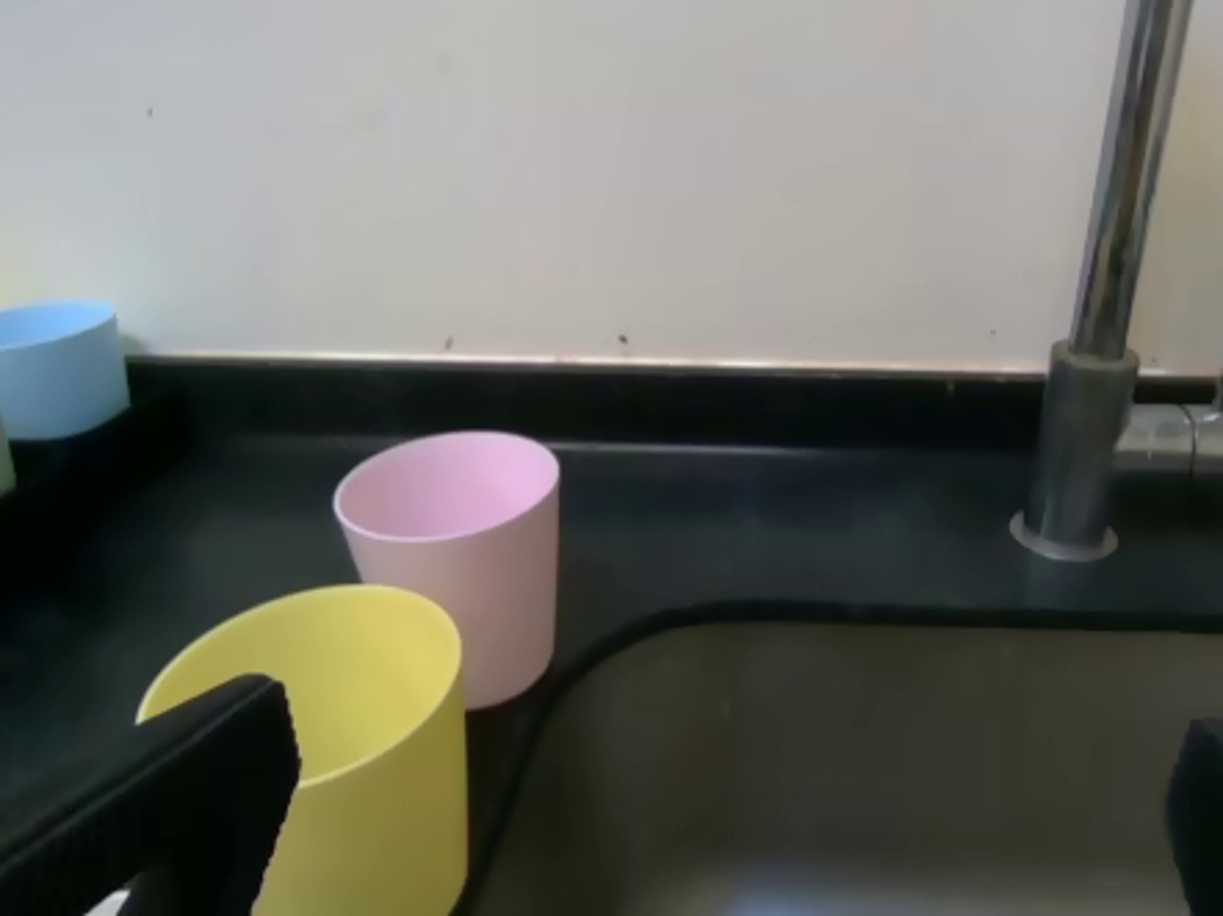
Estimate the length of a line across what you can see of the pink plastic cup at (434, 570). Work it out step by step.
Real size: about 6.5 cm
Edge pixels: (358, 570), (554, 570)
Apparent size = 554 - 358 = 196 px
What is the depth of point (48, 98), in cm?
46.3
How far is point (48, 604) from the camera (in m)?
0.383
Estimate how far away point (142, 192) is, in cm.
48.2
